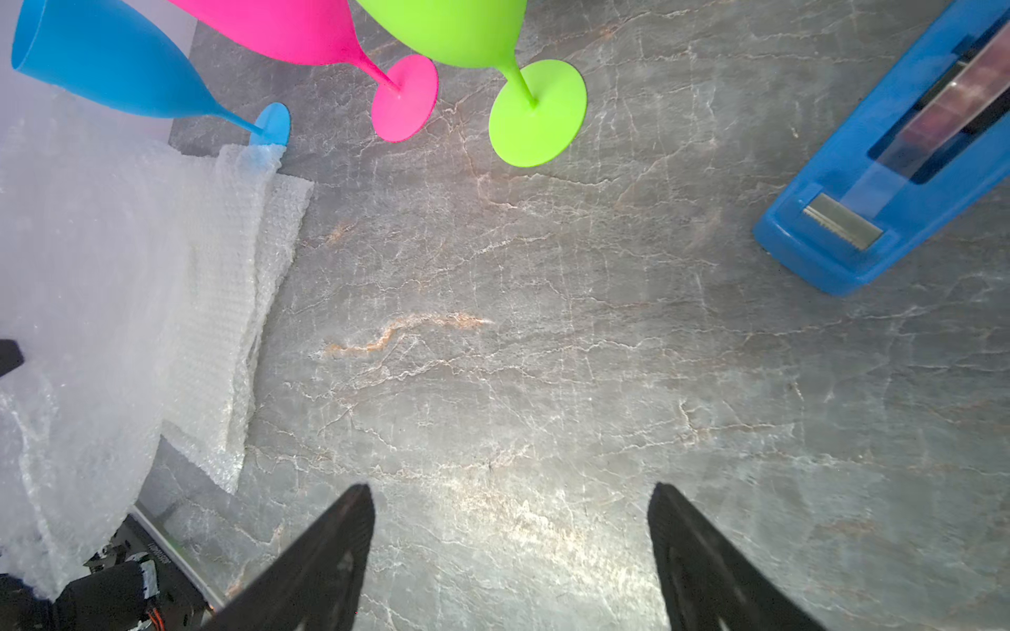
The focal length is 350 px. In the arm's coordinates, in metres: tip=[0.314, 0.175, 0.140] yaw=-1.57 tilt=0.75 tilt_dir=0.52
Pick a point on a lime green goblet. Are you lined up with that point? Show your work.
Lime green goblet: pixel (464, 33)
Spot straight below the gripper: (602, 435)
Error right in the picture: about -0.033 m
Error up in the picture: about 0.173 m
Picture right, in the arm's axes = (cos(yaw), sin(yaw)) = (cos(-1.57), sin(-1.57)) = (0.001, -1.000)
Picture up, in the arm's axes = (-sin(yaw), cos(yaw)) = (1.000, 0.001)
Move = error right * picture right + error up * picture up = -0.033 * (0.001, -1.000) + 0.173 * (1.000, 0.001) = (0.173, 0.033) m
Target = tip + move = (0.314, 0.175) + (0.173, 0.033) = (0.487, 0.208) m
Length of the move = sqrt(0.173^2 + 0.033^2) = 0.176 m
Lined up (within 0.02 m)? 0.176 >= 0.02, so no
